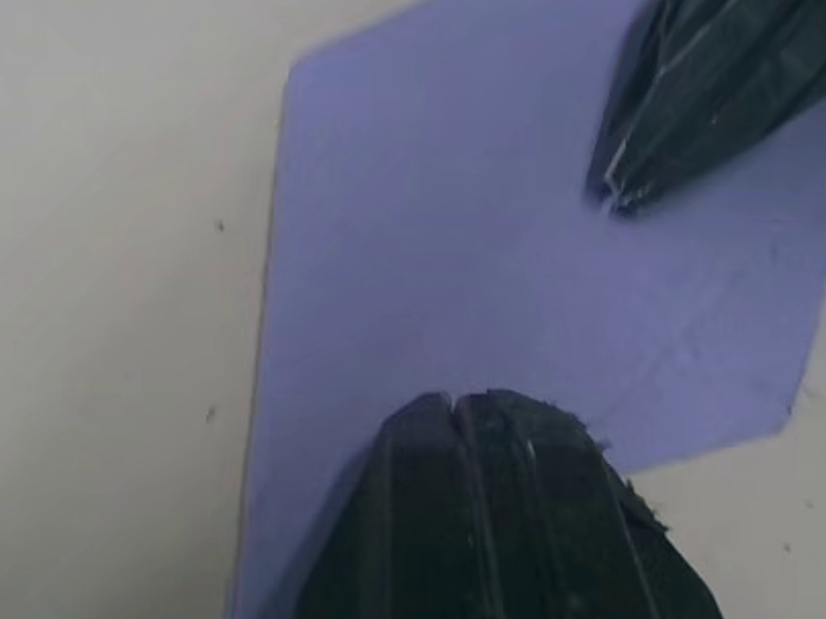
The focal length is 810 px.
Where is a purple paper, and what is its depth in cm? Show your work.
Location: (442, 258)
Opposite edges: (263, 341), (791, 396)
Size in pixels = √((791 − 263)² + (396 − 341)²) = 531 px
True size ≈ 7.6 cm
Depth = focal length × true size ÷ size in pixels = 810 × 7.6 ÷ 531 = 11.6 cm
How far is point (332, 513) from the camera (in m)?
0.096
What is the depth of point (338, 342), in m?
0.104
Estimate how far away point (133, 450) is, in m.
0.100
